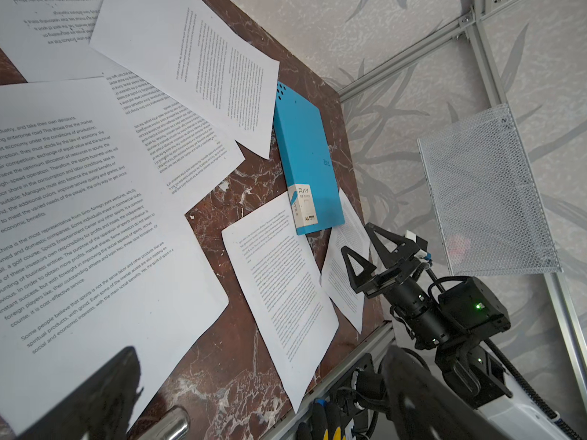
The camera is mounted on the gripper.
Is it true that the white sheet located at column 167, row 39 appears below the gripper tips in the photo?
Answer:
No.
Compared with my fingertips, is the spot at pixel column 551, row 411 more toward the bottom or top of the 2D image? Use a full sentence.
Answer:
The spot at pixel column 551, row 411 is closer to the bottom edge than the fingertips.
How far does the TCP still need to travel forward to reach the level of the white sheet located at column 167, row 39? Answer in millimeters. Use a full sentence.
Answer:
Looking down the gripper's axis, the fingertips are behind the white sheet located at column 167, row 39 by 366 millimeters.
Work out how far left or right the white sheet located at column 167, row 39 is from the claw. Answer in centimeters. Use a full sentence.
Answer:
The left/right displacement of the white sheet located at column 167, row 39 relative to the tool tip is 12.9 centimeters to the left.
